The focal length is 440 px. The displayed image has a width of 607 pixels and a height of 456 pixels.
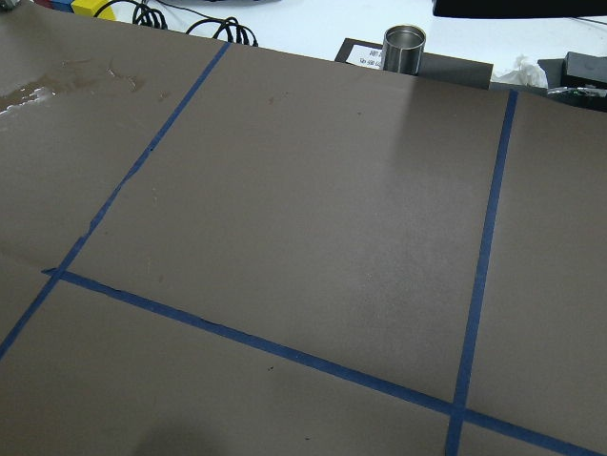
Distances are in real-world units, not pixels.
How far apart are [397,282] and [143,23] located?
2.031ft

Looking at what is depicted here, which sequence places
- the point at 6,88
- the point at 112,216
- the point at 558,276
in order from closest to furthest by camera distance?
the point at 558,276, the point at 112,216, the point at 6,88

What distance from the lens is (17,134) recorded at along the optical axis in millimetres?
559

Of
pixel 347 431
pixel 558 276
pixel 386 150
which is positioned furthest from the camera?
pixel 386 150

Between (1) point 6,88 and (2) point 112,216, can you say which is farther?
(1) point 6,88

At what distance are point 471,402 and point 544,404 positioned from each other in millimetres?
59

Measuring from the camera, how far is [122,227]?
1.558 ft

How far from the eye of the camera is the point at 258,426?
361 millimetres

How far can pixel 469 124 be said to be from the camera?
53.4 centimetres

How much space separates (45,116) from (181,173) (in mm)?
221

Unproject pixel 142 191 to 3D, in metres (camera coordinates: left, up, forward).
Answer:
(0.183, 0.042, 0.501)

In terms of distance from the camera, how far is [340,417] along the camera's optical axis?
0.36 meters

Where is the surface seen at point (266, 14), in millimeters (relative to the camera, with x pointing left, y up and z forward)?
(72, 413, 853)

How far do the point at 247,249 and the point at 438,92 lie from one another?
1.064 ft

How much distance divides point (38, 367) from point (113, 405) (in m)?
0.08

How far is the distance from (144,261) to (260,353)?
157 millimetres

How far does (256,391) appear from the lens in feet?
1.23

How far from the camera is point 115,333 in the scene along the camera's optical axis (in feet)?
1.34

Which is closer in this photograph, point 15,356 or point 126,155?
point 15,356

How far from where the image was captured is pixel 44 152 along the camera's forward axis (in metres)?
0.54

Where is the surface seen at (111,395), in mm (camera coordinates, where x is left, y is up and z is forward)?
(165, -144, 379)

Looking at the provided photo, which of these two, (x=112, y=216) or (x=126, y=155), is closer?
(x=112, y=216)

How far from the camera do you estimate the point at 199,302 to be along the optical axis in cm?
42.3
